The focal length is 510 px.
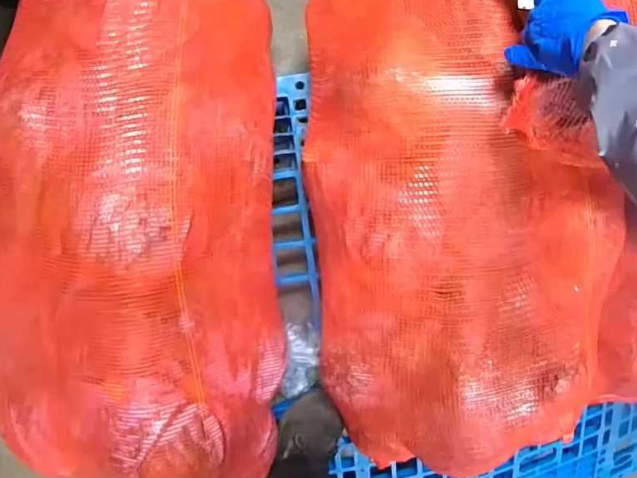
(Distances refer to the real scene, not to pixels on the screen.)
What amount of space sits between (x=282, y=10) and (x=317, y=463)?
30.46 inches

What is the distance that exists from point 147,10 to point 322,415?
2.024 feet

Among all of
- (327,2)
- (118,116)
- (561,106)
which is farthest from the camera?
(327,2)

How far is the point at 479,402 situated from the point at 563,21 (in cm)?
43.6

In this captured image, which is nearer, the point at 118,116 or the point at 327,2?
the point at 118,116

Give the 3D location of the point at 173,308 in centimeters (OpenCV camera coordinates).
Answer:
(-15.1, 7.6, 52.3)

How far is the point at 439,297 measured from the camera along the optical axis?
0.585 meters

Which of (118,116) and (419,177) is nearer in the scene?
(118,116)

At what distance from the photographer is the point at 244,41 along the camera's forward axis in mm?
606

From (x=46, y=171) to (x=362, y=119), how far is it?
1.156ft

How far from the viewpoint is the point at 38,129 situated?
468 millimetres

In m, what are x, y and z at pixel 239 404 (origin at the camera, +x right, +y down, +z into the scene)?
(-0.097, 0.210, 0.615)

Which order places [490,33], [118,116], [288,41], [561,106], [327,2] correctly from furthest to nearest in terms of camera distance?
1. [288,41]
2. [327,2]
3. [490,33]
4. [118,116]
5. [561,106]

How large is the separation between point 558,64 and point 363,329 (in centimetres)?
39.3

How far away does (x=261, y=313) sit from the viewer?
63.4cm

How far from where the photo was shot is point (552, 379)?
0.568 meters

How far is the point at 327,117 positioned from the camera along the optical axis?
0.618 meters

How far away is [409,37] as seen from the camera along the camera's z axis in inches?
21.20

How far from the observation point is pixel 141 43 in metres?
0.488

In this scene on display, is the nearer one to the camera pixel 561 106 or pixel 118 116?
pixel 561 106

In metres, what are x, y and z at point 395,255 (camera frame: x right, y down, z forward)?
(0.088, 0.019, 0.580)

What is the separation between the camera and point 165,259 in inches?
19.57

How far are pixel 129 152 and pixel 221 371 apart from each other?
0.285m
